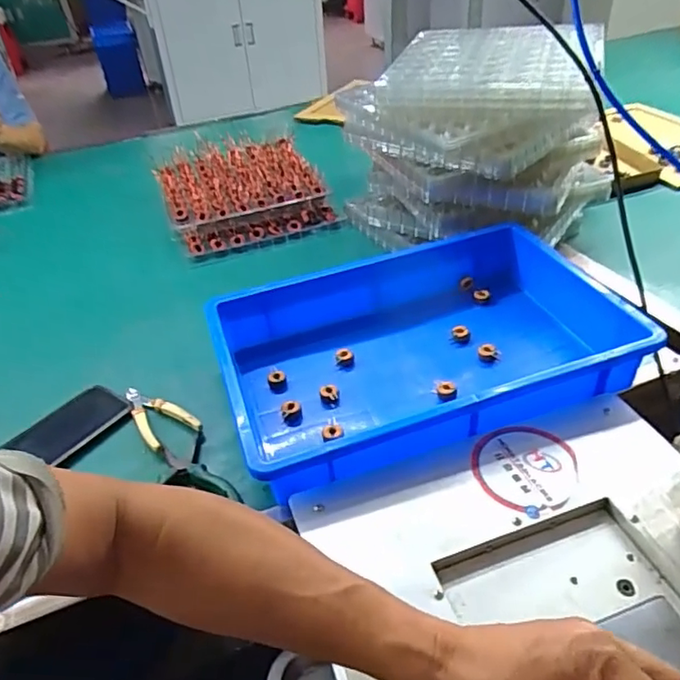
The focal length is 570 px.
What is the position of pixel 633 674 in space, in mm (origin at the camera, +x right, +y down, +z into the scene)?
(141, 161, 275)

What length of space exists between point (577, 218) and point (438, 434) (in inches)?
21.38

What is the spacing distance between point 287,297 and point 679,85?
121.4 cm

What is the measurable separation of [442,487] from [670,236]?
56.4 cm

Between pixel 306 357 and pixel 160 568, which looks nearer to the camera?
pixel 160 568

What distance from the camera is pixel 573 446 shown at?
0.537 meters

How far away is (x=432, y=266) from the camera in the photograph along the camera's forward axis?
764mm

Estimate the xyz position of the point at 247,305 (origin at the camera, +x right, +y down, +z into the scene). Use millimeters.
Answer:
(-117, -44, 725)

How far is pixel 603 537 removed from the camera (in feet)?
1.566

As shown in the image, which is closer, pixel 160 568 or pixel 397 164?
pixel 160 568

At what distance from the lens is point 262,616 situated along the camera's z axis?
34.7 cm

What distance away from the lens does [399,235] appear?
0.903 metres

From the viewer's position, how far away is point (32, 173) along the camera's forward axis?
122.7cm

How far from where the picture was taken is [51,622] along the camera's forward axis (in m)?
0.676

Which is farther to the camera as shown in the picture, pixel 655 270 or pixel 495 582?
pixel 655 270

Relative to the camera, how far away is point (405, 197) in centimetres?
89.9

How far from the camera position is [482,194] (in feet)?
2.660

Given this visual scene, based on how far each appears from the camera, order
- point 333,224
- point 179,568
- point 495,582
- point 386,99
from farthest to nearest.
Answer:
1. point 333,224
2. point 386,99
3. point 495,582
4. point 179,568

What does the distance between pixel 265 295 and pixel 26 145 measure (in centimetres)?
91.6

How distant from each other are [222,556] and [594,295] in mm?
533

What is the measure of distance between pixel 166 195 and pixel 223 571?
0.800 meters

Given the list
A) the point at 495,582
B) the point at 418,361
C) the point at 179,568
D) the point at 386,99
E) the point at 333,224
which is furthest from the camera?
the point at 333,224

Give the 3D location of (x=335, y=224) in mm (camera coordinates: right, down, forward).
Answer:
(-8, -200, 986)
